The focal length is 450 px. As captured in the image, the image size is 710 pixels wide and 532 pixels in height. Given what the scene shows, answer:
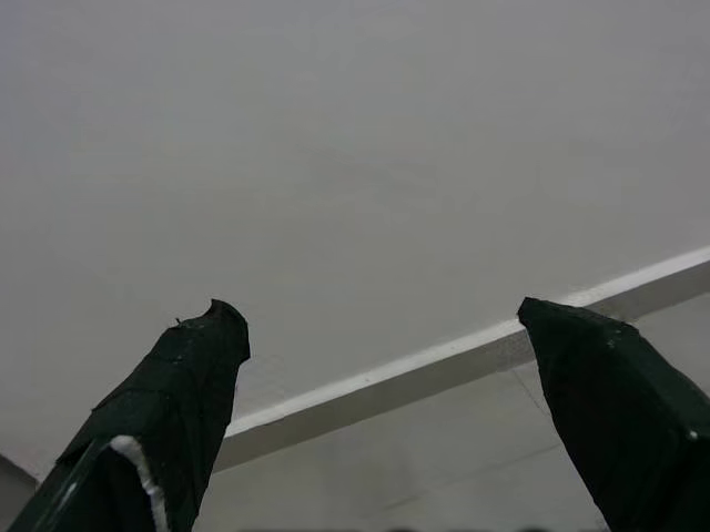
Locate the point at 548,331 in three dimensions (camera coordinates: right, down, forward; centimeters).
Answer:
(3.9, 1.4, 9.3)

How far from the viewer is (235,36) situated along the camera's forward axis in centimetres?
37.9

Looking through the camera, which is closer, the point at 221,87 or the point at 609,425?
the point at 609,425

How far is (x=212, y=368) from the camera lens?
82mm

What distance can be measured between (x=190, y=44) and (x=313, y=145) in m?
0.14

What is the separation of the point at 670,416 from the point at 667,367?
1.0 cm

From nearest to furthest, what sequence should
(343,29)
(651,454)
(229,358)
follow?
(651,454) → (229,358) → (343,29)

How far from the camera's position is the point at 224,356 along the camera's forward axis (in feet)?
0.29

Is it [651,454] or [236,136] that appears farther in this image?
[236,136]

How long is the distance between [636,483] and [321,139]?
420mm

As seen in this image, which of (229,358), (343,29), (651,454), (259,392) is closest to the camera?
(651,454)

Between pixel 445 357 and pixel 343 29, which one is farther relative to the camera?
pixel 445 357

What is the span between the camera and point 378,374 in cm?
67.6

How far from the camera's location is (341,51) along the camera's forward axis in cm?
40.5

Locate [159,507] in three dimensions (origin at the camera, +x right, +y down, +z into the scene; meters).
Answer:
(-0.029, 0.035, 0.064)

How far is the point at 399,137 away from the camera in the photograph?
1.531ft

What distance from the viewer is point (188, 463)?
0.07m

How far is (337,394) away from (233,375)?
1.967 feet

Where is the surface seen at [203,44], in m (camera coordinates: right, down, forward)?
(-0.131, -0.186, 0.378)

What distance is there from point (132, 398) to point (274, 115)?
15.60 inches

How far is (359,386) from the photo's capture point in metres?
0.67

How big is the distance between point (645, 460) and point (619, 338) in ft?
0.06

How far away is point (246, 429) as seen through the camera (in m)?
0.66
